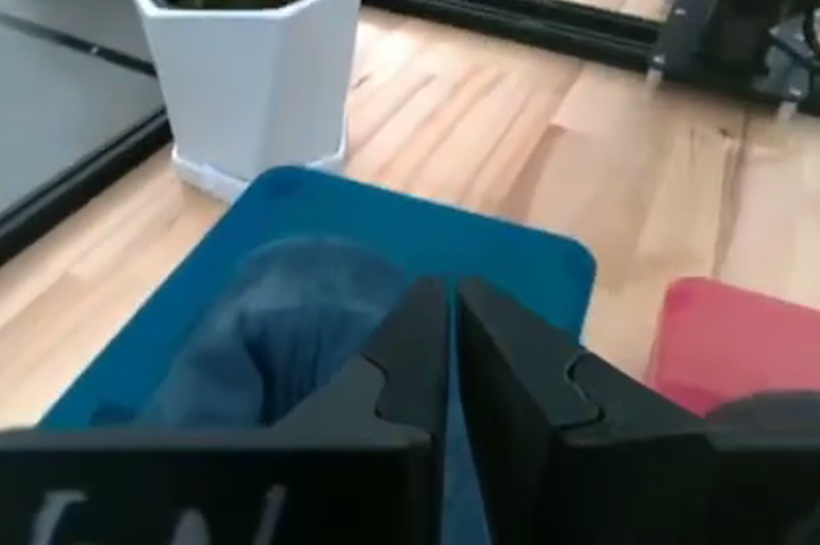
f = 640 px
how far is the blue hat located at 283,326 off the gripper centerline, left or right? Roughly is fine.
The lateral move that lines the hand up with the blue hat located at 283,326 is 5 cm to the left.
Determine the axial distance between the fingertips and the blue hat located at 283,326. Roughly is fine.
Counting only the direction the gripper points, the blue hat located at 283,326 is ahead of the jaw tips by 12 cm.
